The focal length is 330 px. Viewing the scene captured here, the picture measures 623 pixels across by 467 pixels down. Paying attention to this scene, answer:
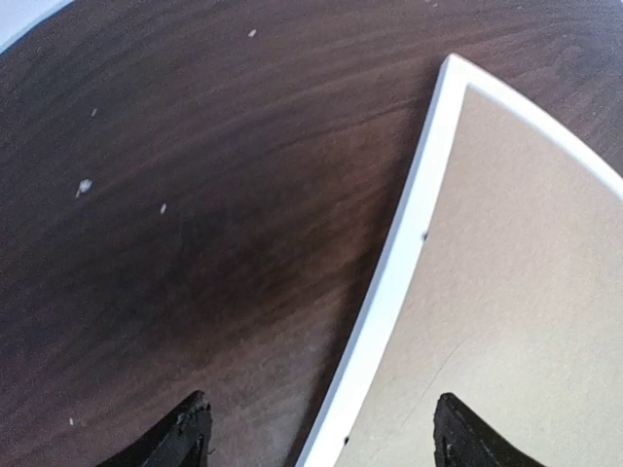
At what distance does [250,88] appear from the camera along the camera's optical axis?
172 millimetres

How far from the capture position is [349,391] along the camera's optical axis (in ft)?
0.51

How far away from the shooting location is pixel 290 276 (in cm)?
16.4

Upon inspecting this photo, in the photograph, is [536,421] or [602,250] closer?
[536,421]

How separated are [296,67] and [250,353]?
0.16m

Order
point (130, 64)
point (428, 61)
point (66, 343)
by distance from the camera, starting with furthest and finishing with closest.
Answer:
point (428, 61) > point (130, 64) > point (66, 343)

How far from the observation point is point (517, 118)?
193 mm

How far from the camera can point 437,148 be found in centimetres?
17.6

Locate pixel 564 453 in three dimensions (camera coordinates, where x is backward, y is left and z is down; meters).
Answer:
(-0.173, -0.195, 0.168)

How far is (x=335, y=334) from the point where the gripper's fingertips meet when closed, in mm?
72

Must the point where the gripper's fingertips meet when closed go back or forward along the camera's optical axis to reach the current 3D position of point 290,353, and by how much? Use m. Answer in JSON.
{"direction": "forward", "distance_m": 0.067}

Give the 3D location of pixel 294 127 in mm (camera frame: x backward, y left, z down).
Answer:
(-173, 14, -64)

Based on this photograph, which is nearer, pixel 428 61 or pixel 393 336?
pixel 393 336

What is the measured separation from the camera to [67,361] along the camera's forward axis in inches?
5.61

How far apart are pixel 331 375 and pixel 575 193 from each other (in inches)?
8.64

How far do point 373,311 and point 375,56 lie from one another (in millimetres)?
156

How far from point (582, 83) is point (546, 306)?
21.9 cm

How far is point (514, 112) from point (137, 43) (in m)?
0.26

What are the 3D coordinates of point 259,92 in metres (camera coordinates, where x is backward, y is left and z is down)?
(-0.172, 0.034, -0.086)

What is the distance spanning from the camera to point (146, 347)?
5.93 inches

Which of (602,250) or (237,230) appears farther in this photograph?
(602,250)

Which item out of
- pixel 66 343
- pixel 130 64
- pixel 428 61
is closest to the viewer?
pixel 66 343

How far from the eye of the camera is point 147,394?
14.8cm

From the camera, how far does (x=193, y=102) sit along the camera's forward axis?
0.17m

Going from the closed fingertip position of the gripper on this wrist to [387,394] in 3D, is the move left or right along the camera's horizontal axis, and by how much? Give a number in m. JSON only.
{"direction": "right", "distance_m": 0.036}

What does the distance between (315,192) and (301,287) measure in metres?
0.05

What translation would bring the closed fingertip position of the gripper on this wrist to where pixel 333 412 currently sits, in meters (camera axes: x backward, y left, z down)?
(-0.060, -0.006, 0.033)
